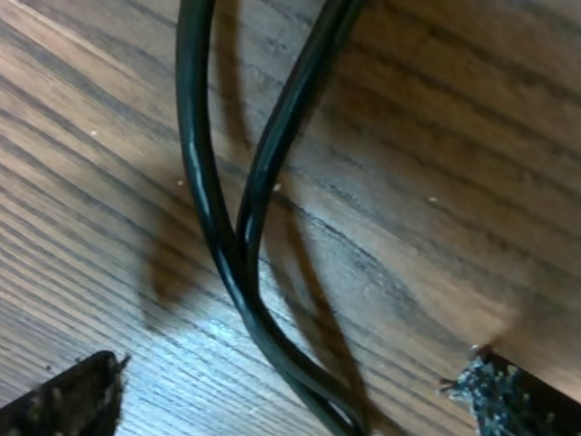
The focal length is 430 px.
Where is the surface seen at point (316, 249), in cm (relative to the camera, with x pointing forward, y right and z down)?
(8.7, 0.5, 0.6)

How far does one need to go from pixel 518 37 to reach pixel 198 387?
0.105 meters

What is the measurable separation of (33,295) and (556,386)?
12.5 cm

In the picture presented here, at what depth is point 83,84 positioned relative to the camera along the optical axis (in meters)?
0.080

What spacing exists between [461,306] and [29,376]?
11.9 cm

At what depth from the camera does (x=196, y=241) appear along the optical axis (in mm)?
91

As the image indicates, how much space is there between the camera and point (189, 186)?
80 mm

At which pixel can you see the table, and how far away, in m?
(563, 183), 0.072 m

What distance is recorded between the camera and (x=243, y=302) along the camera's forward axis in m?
0.085

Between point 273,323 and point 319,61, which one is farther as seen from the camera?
point 273,323

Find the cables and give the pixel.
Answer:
(212,211)

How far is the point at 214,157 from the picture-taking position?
0.258 ft

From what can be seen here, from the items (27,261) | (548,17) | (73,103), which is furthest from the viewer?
(27,261)

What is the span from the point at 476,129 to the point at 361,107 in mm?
20

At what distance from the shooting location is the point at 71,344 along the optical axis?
11.3 cm

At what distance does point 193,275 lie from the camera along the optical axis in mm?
96

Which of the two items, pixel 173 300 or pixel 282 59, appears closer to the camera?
pixel 282 59

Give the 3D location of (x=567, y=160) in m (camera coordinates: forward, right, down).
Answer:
(0.070, 0.047, -0.010)

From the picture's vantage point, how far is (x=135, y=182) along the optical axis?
88mm
